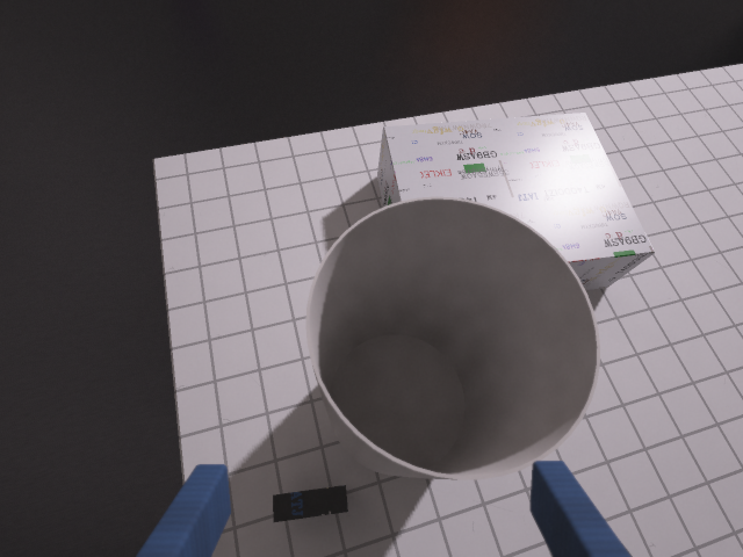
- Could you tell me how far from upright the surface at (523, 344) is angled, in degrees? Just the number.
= 1
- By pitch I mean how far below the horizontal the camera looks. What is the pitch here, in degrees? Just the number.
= 64
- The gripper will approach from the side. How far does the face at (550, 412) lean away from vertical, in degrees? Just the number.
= 1
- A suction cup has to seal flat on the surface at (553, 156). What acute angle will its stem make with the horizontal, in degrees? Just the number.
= 90
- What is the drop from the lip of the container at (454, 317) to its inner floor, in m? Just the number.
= 0.170
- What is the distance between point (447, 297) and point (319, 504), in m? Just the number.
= 0.135
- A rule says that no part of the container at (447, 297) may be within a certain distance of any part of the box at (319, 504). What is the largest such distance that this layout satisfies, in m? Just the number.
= 0.015
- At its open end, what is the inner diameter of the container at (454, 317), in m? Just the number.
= 0.106
